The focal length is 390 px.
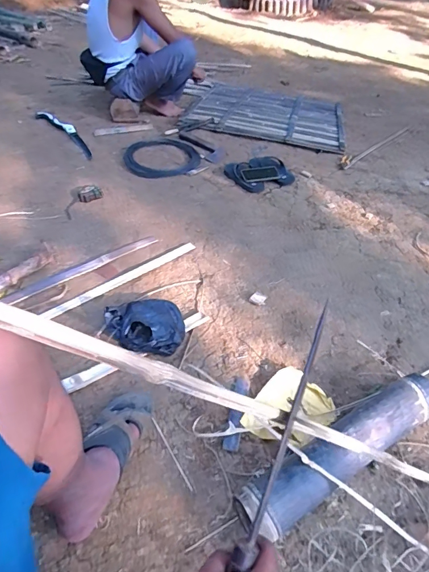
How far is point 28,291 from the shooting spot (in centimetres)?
116.3

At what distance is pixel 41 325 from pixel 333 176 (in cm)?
172.3

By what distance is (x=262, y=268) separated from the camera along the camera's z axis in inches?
49.41

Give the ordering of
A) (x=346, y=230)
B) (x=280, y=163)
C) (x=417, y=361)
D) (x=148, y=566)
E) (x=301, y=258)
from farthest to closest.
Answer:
1. (x=280, y=163)
2. (x=346, y=230)
3. (x=301, y=258)
4. (x=417, y=361)
5. (x=148, y=566)

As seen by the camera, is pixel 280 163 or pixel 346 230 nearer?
pixel 346 230

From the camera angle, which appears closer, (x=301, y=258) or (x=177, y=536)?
(x=177, y=536)

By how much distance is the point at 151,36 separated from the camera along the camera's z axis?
6.667ft

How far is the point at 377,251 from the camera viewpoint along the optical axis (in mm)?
1347

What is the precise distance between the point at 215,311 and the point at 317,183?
0.879 m

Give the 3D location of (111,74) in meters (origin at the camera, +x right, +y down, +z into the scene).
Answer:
(-0.527, -1.083, 1.949)

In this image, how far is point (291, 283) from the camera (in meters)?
1.200

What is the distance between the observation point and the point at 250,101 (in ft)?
7.685

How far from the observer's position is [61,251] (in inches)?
51.11

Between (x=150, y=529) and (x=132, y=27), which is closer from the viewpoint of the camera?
(x=150, y=529)

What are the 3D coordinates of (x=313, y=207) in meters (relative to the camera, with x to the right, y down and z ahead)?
(0.396, -0.316, 1.522)

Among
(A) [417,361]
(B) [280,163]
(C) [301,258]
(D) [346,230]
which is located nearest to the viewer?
(A) [417,361]

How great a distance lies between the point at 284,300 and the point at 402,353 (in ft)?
1.127

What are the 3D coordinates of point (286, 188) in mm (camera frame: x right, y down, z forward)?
(302, -413, 1600)

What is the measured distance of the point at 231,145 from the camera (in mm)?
1890

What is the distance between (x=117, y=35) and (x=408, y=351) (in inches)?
71.10

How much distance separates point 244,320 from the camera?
110.4 cm

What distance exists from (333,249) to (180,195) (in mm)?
639

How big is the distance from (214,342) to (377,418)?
0.431 metres
